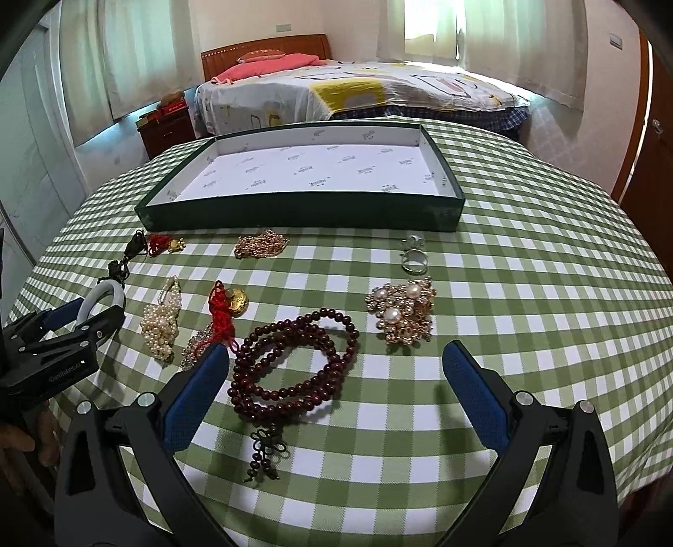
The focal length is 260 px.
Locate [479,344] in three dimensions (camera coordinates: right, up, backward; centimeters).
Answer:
(8.8, -4.5, -13.7)

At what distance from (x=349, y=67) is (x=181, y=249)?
1.403 metres

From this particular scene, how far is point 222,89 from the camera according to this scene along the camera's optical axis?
1.096 metres

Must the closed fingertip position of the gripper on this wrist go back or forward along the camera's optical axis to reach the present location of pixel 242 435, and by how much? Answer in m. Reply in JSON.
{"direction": "back", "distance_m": 0.019}

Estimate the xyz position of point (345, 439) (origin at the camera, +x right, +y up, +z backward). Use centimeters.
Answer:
(0.5, -8.3, -10.9)

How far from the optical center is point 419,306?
0.151m

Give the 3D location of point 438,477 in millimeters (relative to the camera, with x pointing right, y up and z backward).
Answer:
(50, -100, -89)

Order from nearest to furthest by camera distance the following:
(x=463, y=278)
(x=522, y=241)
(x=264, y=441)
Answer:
(x=264, y=441), (x=463, y=278), (x=522, y=241)

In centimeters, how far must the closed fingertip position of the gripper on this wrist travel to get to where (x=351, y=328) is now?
1.4

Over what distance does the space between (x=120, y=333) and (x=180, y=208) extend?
0.130m

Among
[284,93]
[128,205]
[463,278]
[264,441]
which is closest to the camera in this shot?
[264,441]

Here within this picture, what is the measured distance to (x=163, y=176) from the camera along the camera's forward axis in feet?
1.185

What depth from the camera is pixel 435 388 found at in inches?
4.83

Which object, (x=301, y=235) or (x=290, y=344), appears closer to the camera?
(x=290, y=344)

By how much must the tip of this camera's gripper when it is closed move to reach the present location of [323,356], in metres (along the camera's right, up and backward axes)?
(-0.008, -0.012, -0.012)

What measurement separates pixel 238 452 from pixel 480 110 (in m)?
1.267

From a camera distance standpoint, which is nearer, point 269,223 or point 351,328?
point 351,328

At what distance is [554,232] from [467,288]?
0.158 meters

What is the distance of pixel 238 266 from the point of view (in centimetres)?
19.4

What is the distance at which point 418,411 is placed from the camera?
115mm

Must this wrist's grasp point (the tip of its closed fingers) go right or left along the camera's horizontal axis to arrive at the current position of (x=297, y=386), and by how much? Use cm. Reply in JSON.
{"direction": "left", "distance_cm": 2.1}

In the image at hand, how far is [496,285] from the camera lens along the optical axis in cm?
16.5

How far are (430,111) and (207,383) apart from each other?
3.028 feet

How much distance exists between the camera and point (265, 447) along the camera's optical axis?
105 millimetres

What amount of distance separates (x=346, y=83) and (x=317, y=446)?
0.710 meters

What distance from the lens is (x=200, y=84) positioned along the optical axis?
1.623m
